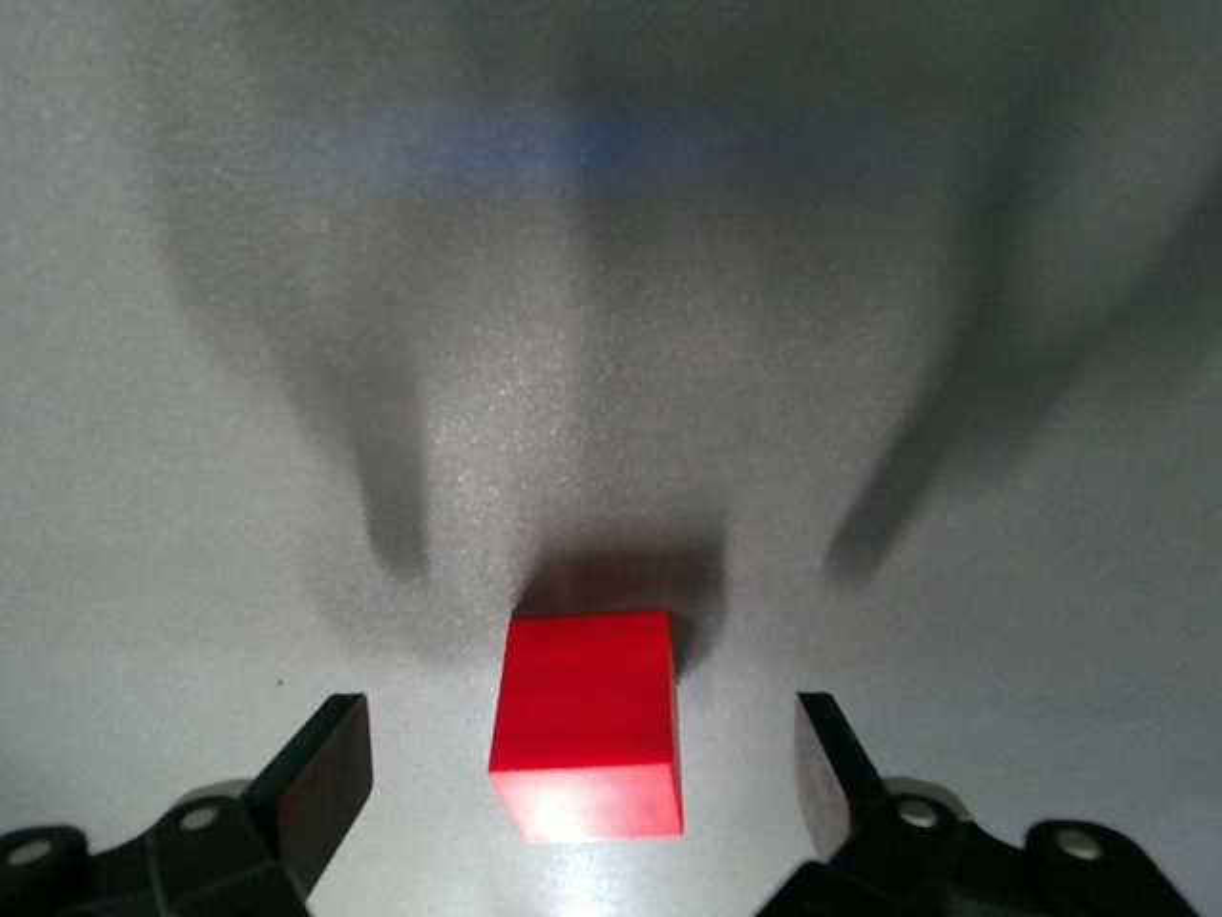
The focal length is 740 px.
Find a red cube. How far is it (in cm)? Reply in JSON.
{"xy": [583, 768], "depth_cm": 13.9}
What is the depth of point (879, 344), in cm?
11.5
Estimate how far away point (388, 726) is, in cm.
20.7
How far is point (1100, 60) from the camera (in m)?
0.086
